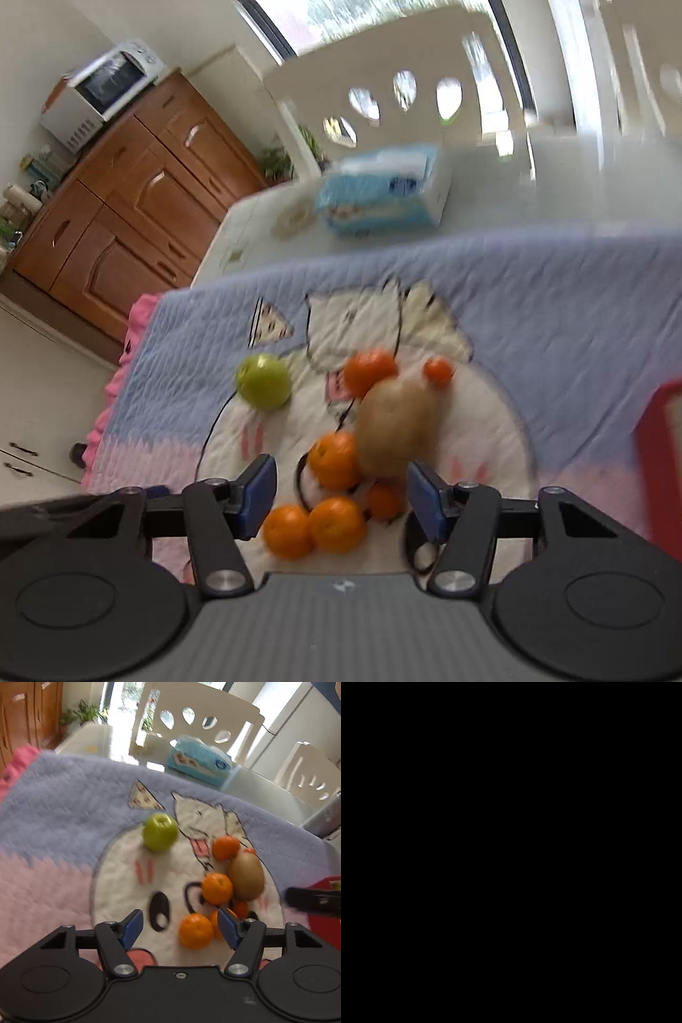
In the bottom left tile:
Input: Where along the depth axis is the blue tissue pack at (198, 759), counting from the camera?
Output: Approximately 358 mm.
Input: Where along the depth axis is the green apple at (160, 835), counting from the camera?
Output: Approximately 225 mm.
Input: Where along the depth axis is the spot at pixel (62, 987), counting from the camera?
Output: Approximately 45 mm.
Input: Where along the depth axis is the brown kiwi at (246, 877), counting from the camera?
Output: Approximately 227 mm.
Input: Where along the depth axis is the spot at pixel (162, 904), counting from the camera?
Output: Approximately 219 mm.
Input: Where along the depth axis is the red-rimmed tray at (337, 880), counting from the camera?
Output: Approximately 282 mm.
